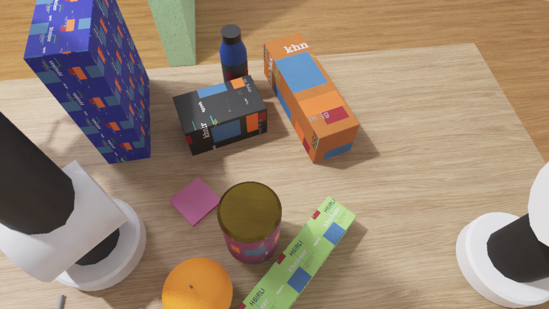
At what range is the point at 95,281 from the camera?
0.422 m

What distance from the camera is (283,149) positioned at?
561 millimetres

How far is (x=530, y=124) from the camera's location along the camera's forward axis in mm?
1548

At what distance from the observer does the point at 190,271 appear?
39.2 cm

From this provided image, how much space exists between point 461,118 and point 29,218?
0.627 metres

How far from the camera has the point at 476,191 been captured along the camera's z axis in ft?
1.736

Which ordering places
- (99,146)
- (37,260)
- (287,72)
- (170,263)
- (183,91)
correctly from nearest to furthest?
(37,260)
(170,263)
(99,146)
(287,72)
(183,91)

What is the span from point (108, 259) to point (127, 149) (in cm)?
16.3

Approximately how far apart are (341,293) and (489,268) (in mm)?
187

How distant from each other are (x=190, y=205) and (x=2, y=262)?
254mm

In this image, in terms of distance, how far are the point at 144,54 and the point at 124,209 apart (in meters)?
1.450

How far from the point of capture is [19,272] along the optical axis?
45.8cm

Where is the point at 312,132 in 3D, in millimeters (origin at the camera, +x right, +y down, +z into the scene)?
(55, -32, 503)

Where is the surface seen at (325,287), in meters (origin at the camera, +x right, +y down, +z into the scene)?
(0.067, 0.174, 0.455)

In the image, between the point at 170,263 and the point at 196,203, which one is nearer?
the point at 170,263

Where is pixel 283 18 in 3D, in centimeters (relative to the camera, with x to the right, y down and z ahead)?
(4.8, -73.6, 188.1)

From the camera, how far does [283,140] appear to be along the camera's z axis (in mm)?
570

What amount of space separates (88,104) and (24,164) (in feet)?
0.490

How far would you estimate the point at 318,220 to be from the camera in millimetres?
462

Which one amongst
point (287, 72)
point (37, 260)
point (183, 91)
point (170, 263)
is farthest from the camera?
point (183, 91)

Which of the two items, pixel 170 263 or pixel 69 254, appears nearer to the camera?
pixel 69 254

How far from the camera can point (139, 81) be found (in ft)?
1.817
